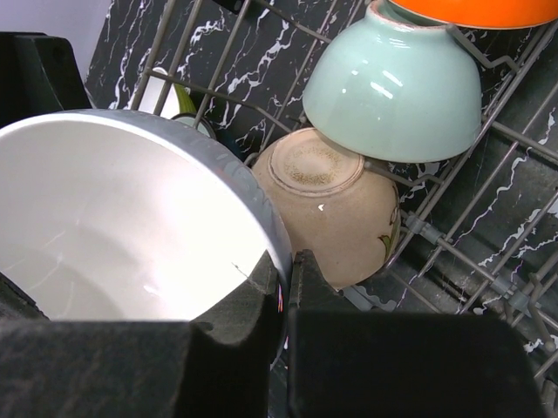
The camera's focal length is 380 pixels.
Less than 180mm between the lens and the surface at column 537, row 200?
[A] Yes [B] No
[B] No
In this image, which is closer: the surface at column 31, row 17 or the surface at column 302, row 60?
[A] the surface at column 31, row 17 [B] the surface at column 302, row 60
[B] the surface at column 302, row 60
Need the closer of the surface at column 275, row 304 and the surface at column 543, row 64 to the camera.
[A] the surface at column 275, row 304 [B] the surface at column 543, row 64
[A] the surface at column 275, row 304
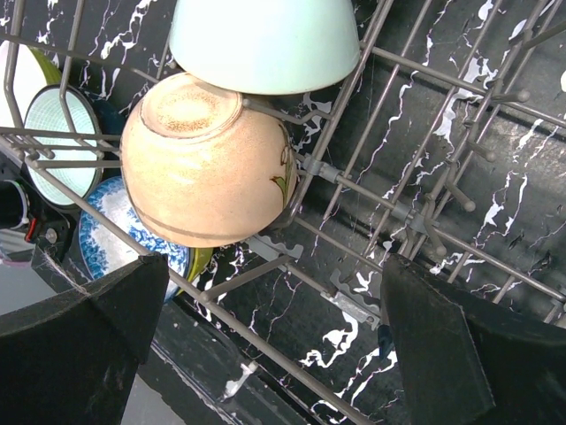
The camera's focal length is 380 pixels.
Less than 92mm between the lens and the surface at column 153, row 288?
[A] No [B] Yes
[A] No
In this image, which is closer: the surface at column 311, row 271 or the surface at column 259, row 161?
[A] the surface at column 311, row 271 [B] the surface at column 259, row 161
[B] the surface at column 259, row 161
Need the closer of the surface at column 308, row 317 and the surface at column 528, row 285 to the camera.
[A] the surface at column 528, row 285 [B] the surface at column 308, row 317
[A] the surface at column 528, row 285
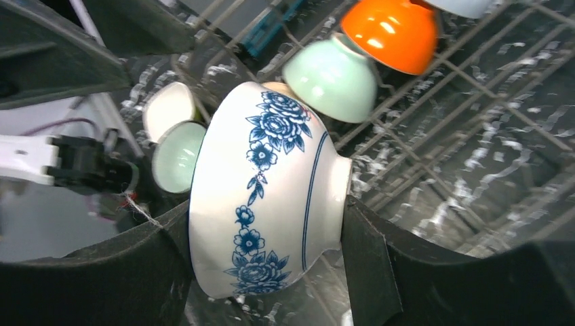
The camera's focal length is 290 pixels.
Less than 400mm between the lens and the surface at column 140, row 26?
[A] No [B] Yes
[B] Yes
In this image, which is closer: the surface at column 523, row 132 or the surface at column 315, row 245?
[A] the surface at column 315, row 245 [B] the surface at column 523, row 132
[A] the surface at column 315, row 245
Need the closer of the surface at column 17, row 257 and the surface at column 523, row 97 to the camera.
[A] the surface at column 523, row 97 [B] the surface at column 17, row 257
[A] the surface at column 523, row 97
